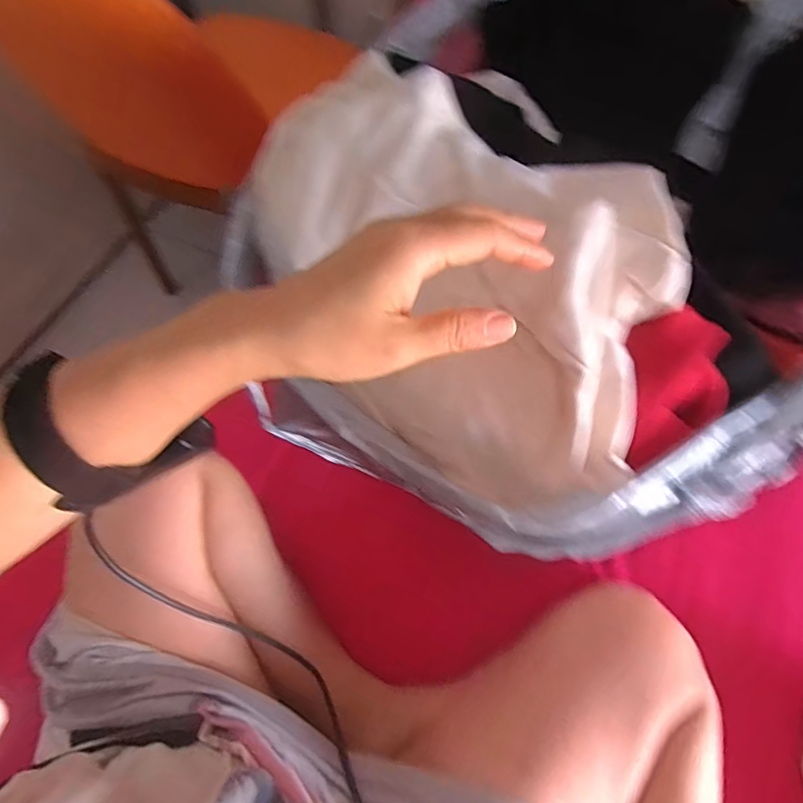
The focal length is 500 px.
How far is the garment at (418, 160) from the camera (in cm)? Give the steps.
Edge pixels: (275, 123), (678, 309)
Actual size ≈ 33.3 cm
Size in the image = √((678 - 275)² + (309 - 123)²) = 444 px
Depth = focal length · actual size / size in the image = 500 · 33.3 / 444 = 37.5 cm
